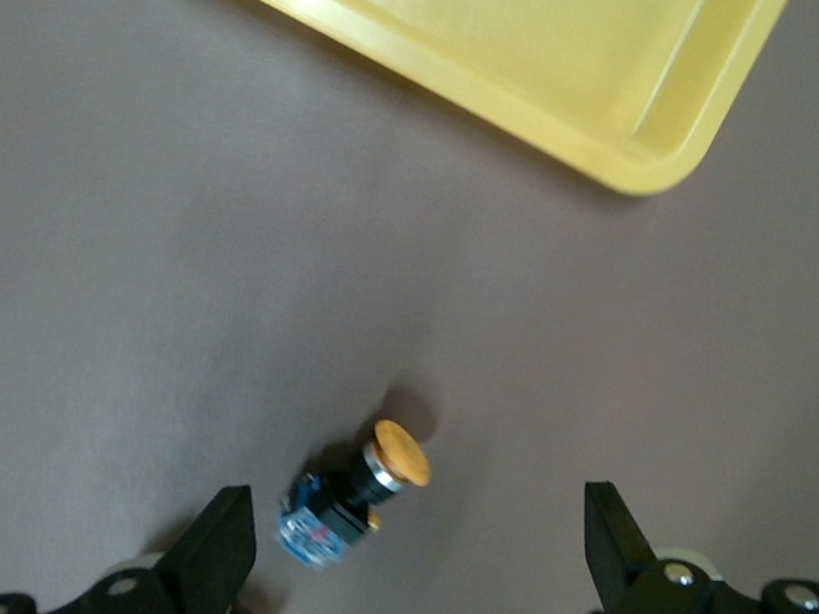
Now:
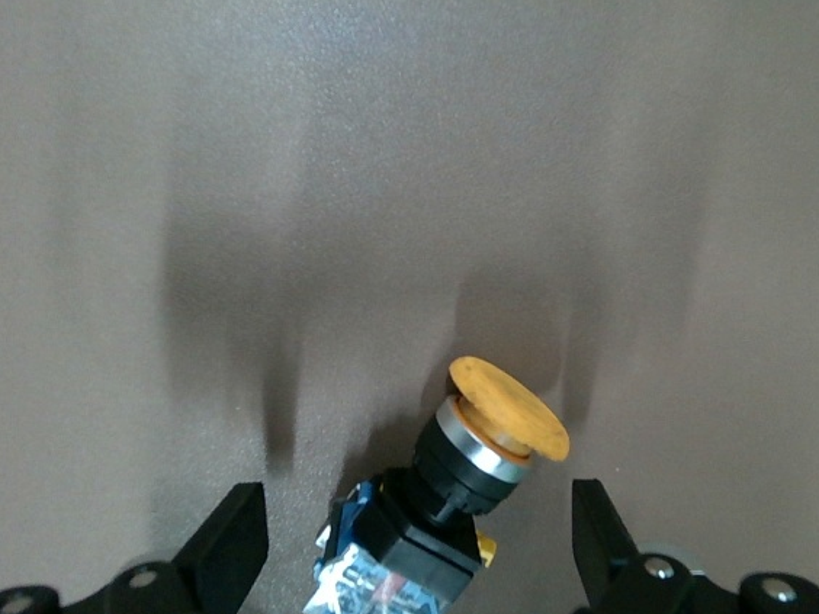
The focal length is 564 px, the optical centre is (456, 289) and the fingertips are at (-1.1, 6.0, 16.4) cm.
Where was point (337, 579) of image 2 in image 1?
[292, 524]
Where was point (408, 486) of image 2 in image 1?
[340, 484]
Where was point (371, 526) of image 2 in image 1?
[316, 500]
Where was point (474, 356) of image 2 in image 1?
[390, 420]
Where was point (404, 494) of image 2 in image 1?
[337, 487]
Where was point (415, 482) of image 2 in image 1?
[345, 482]
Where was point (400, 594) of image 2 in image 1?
[324, 537]
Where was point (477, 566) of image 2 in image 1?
[365, 529]
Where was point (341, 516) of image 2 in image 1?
[300, 491]
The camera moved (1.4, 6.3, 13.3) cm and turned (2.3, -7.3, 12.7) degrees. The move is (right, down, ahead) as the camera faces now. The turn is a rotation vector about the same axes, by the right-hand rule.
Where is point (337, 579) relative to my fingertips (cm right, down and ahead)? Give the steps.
Same point in image 1: (292, 524)
Lens distortion: small
Without the rotation = (292, 524) rotated by (-2.3, 7.3, -12.7) degrees = (422, 568)
Disparity in x = 422 - 337 = 85 px
Pixels from centre = 422 - 456 = -34 px
Depth = (focal length * move right - pixels from centre * move ahead) / disparity = (564 * 1.4 - (-34) * 13.3) / 85 = (789.6 - (-452.2)) / 85 = 1241.8 / 85 = 14.6 cm
Right of the camera = (x - centre x) * depth / focal length = (337 - 456) * 14.6 / 564 = -3.1 cm
Down from the camera = (y - centre y) * depth / focal length = (579 - 289) * 14.6 / 564 = 7.5 cm
From the fingertips = (right, down, depth) - fingertips = (-3.1, 7.5, 14.6) - (-1.1, 6.0, 16.4) = (-2.0, 1.5, -1.8) cm
Is that point where the fingertips would close? maybe
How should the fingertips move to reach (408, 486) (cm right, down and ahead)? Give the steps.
Same point in image 1: (340, 484)
Lens distortion: small
Without the rotation = (340, 484) rotated by (-2.3, 7.3, -12.7) degrees = (460, 520)
Disparity in x = 460 - 408 = 52 px
Pixels from centre = 460 - 456 = 4 px
Depth = (focal length * move right - pixels from centre * move ahead) / disparity = (564 * 1.4 - 4 * 13.3) / 52 = (789.6 - 53.2) / 52 = 736.4 / 52 = 14.2 cm
Right of the camera = (x - centre x) * depth / focal length = (408 - 456) * 14.2 / 564 = -1.2 cm
Down from the camera = (y - centre y) * depth / focal length = (486 - 289) * 14.2 / 564 = 5.0 cm
From the fingertips = (right, down, depth) - fingertips = (-1.2, 5.0, 14.2) - (-1.1, 6.0, 16.4) = (-0.1, -1.0, -2.2) cm
Is that point where the fingertips would close? maybe
